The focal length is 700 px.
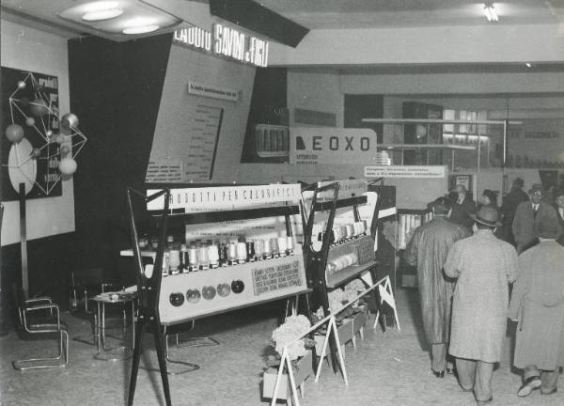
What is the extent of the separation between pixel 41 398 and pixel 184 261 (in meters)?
1.76

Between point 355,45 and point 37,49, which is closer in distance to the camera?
point 37,49

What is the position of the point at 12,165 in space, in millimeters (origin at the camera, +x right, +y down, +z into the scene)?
(-3111, -429, 8109)

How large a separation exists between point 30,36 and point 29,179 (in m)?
1.74

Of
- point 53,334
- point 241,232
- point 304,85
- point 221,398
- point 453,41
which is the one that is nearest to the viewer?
point 221,398

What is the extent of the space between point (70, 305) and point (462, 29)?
22.1 feet

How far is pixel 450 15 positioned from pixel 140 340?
6.76 m

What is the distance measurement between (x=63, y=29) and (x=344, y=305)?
16.7 ft

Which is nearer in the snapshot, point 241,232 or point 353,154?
point 241,232

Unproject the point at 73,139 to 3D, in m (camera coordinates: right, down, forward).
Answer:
(-2.76, -0.84, 9.31)

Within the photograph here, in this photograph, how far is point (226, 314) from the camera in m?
9.26

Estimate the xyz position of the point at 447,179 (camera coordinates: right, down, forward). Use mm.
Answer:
(2809, -406, 11883)

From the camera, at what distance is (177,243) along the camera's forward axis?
702 cm

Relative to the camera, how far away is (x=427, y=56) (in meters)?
10.4

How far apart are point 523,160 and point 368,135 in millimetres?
6030

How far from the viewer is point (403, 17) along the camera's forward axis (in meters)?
9.91

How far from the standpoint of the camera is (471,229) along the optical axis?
11000 millimetres

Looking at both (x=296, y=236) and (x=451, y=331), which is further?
(x=296, y=236)

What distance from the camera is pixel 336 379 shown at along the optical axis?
6.46 meters

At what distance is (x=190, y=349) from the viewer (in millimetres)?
7520

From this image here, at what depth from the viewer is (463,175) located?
12.2 metres

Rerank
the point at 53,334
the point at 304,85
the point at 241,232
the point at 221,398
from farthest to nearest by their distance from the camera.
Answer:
the point at 304,85 > the point at 241,232 > the point at 53,334 > the point at 221,398

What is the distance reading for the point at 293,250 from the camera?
6.54m
